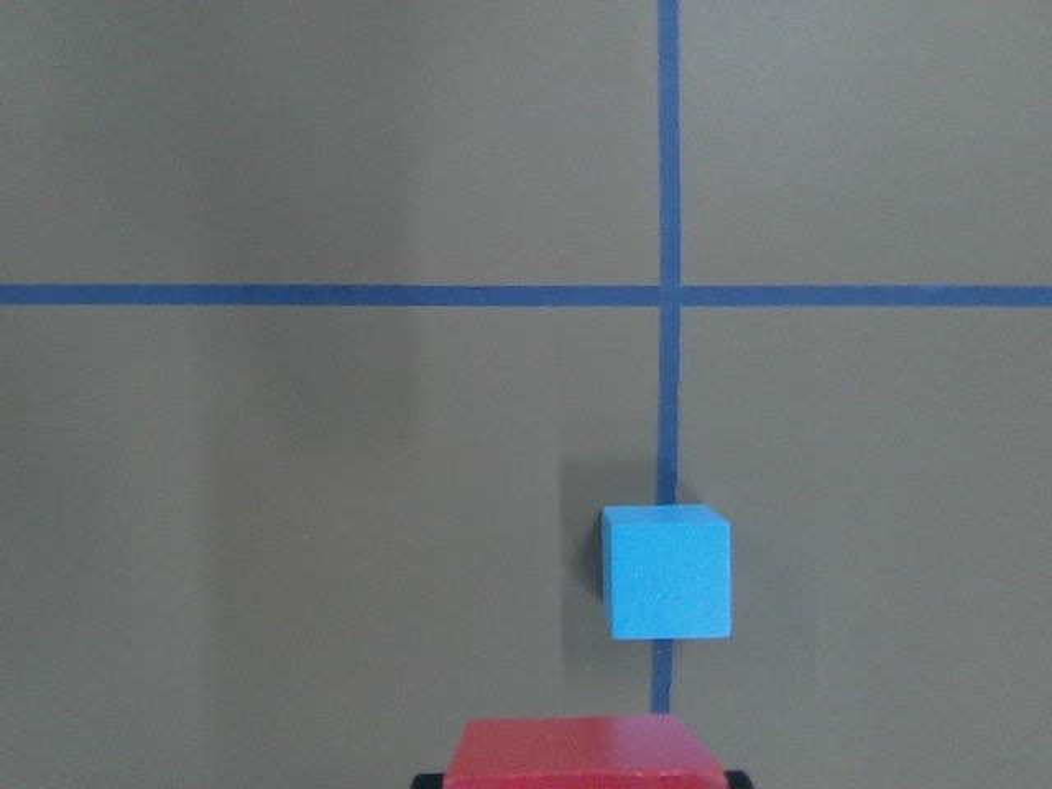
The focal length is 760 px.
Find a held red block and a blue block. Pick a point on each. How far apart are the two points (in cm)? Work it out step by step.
Held red block: at (587, 755), depth ≈ 15.2 cm
Blue block: at (666, 569), depth ≈ 32.6 cm
Offset across the image ≈ 4.8 cm
Depth offset = 32.6 − 15.2 = 17.4 cm
Total distance = √(offset across the image² + depth offset²) = √(4.8² + 17.4²) = 18.0 cm
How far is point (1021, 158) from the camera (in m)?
0.365
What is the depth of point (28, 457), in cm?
37.6
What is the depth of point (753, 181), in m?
0.367
